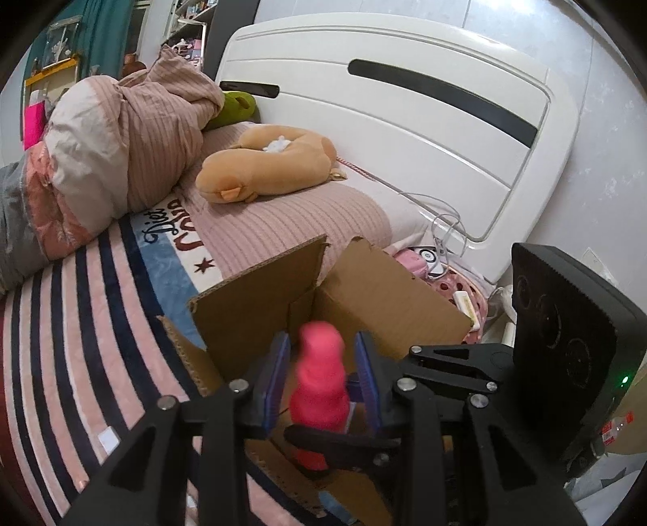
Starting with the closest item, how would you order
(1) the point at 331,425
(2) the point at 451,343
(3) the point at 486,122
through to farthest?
(1) the point at 331,425 → (2) the point at 451,343 → (3) the point at 486,122

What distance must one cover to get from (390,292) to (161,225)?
0.499 m

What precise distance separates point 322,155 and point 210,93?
0.336 metres

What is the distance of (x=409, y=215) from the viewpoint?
0.483 metres

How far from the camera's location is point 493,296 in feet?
1.778

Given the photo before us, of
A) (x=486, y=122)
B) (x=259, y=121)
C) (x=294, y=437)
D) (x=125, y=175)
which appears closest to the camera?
(x=294, y=437)

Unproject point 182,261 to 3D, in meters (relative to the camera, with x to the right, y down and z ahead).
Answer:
(-0.256, -0.022, 0.400)

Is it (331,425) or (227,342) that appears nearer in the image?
(331,425)

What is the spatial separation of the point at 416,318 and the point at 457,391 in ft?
0.351

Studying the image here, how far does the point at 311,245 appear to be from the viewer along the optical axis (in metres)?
0.211

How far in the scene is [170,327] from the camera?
0.477 ft

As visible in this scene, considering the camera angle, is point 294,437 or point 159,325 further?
point 159,325

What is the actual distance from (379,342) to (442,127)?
1.685ft

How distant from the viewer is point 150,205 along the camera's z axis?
487mm

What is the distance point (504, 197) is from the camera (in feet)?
1.370

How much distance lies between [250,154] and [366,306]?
0.361 metres

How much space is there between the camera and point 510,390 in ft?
0.314

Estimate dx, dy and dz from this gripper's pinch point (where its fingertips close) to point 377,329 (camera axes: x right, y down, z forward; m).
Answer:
(0.053, 0.019, 0.103)

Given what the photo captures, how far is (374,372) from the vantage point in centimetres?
8.8

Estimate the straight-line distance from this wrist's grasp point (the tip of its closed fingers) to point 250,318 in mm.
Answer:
105

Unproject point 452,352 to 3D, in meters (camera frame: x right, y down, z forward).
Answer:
(0.088, 0.054, 0.146)

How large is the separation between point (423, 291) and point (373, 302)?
0.050 metres

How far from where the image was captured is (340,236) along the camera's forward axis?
0.385 meters

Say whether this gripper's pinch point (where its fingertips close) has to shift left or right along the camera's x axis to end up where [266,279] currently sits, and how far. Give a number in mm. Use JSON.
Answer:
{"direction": "left", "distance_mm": 45}

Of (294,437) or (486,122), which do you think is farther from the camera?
(486,122)

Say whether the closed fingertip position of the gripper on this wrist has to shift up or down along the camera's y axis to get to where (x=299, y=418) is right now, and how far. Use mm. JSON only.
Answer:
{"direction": "down", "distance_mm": 51}

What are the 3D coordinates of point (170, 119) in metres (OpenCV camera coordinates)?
(-0.315, -0.320, 0.366)
